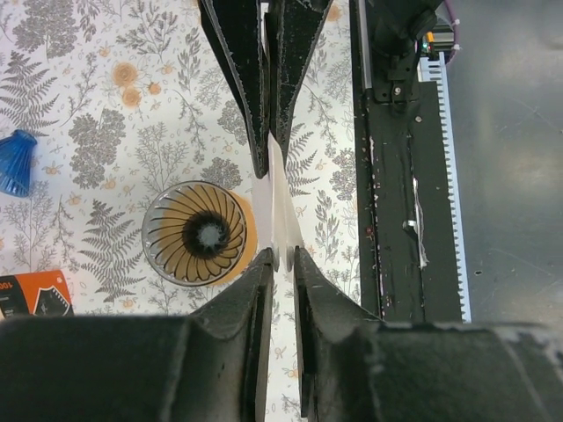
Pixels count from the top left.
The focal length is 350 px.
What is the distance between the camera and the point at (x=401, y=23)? 17.0 in
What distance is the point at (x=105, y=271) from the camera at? 20.2 in
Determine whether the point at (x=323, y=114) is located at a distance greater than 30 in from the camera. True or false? false
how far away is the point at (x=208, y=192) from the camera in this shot 15.7 in
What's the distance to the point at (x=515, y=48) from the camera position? 21.3 in
